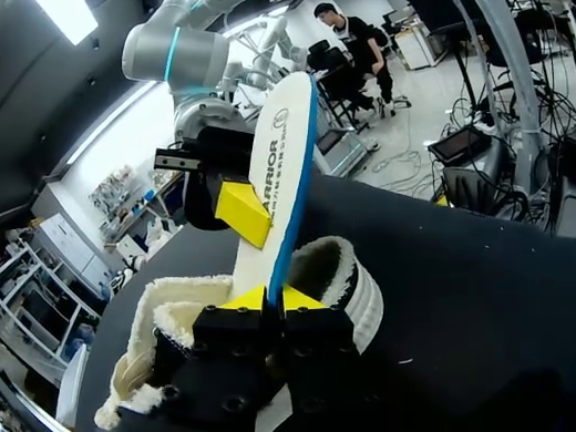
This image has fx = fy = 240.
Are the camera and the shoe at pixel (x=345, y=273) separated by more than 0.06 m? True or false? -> True.
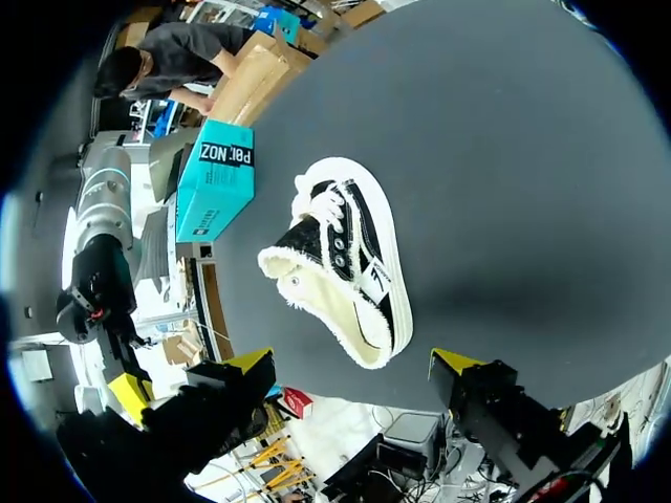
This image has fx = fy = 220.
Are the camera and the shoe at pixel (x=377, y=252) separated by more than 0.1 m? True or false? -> True.
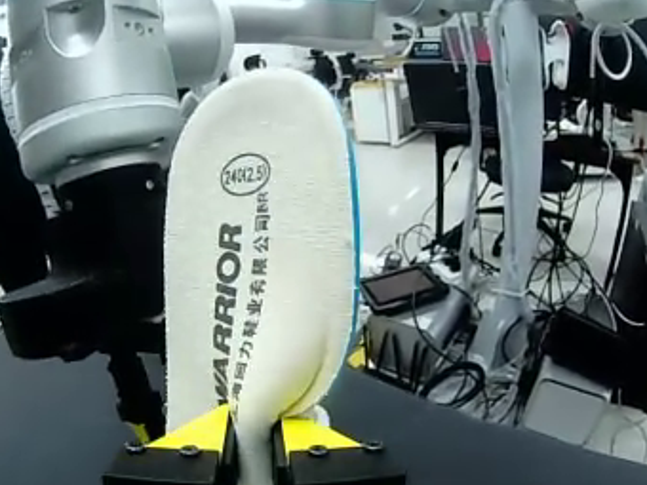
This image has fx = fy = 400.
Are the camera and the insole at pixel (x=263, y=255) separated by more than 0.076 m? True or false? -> True.
